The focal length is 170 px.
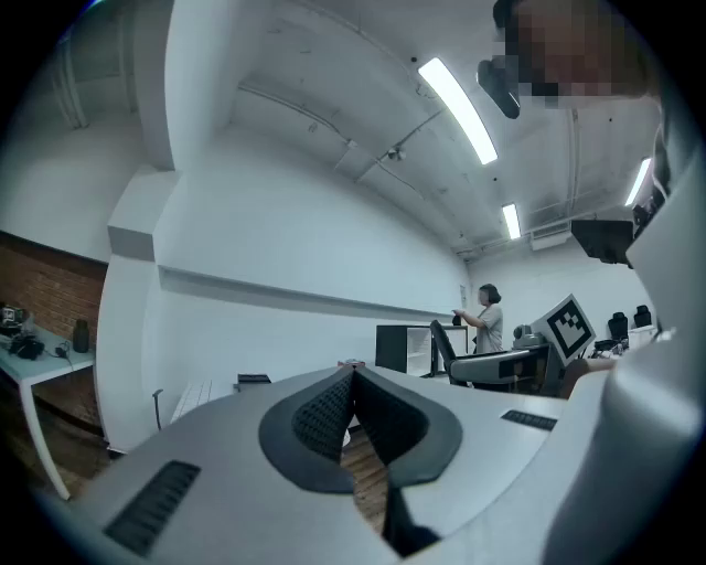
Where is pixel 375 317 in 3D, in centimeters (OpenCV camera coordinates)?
(27.4, 41.0, 198.5)

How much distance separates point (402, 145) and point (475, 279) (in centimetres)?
411.2

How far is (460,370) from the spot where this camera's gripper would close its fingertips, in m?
0.136

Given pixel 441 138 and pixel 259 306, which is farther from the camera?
pixel 441 138

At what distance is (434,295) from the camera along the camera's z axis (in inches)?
105.55

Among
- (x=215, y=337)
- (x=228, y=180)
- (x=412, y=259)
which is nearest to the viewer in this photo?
(x=215, y=337)

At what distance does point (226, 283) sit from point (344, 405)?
144.7 centimetres

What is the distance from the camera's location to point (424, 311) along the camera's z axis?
2.449 m

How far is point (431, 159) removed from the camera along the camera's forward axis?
6.069ft

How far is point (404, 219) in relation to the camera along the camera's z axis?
8.524ft

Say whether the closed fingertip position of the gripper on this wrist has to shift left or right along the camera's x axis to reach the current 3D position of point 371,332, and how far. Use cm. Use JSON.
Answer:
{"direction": "right", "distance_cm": 20.5}

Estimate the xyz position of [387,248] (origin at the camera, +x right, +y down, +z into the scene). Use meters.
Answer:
(0.460, -0.461, 2.153)

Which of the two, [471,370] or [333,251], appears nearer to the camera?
[471,370]

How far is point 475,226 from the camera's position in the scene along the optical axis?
3087 mm

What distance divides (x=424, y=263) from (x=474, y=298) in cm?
258.5

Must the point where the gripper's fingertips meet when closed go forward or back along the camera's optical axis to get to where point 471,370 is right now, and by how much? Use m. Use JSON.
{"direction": "forward", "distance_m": 0.041}

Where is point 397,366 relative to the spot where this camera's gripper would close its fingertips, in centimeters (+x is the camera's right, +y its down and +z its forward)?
(35.7, 62.9, 114.3)

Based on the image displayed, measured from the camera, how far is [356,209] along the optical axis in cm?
195.1

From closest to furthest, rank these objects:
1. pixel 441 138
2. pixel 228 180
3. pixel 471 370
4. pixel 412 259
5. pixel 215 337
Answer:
pixel 471 370 → pixel 215 337 → pixel 228 180 → pixel 441 138 → pixel 412 259

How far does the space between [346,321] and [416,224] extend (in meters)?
2.188

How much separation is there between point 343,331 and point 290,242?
1018 mm

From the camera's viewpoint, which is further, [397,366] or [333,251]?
[333,251]

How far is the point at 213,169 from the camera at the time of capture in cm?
102.0

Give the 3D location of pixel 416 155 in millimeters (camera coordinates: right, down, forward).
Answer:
(844, -1716, 1816)

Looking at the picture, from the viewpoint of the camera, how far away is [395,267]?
2.172 meters

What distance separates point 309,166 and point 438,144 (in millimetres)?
1647

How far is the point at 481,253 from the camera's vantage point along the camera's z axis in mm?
3735
